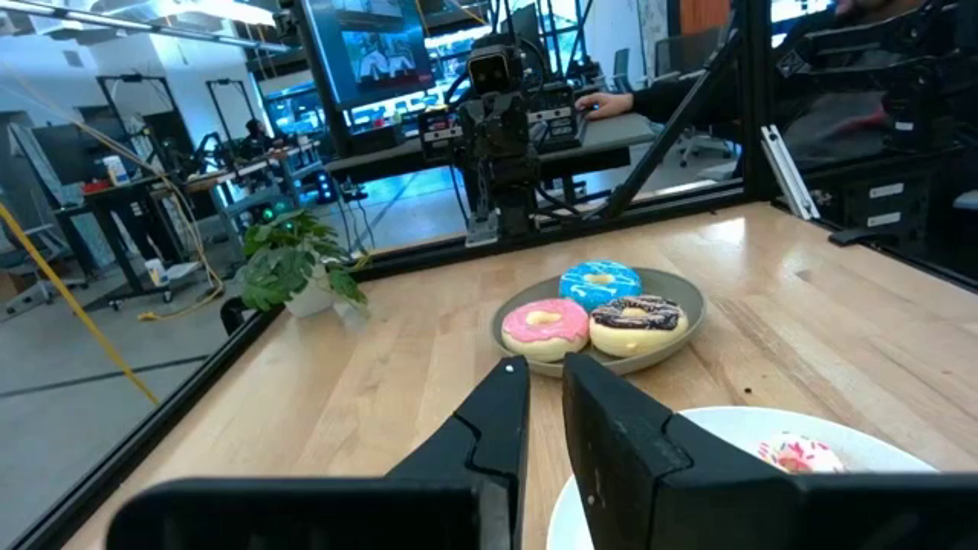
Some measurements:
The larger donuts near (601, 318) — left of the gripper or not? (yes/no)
No

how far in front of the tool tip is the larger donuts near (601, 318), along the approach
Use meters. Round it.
Around 0.29 meters

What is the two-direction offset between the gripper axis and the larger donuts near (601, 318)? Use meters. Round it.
0.08 meters to the right and 0.12 meters down

